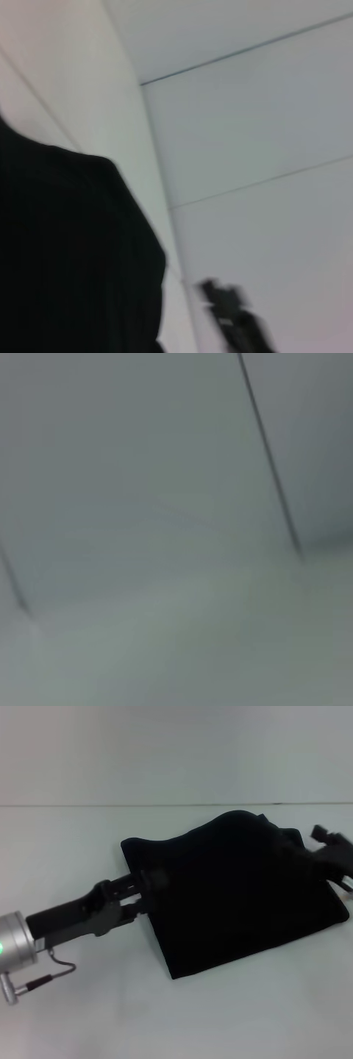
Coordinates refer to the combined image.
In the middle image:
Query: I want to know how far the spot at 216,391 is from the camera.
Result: 37.5 inches
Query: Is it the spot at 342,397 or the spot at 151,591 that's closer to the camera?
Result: the spot at 342,397
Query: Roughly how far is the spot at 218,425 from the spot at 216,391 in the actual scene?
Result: 1.5 inches
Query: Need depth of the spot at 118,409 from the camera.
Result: 39.8 inches
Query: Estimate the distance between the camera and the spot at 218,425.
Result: 38.0 inches
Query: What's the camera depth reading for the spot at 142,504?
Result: 40.9 inches
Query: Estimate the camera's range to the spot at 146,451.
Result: 39.9 inches
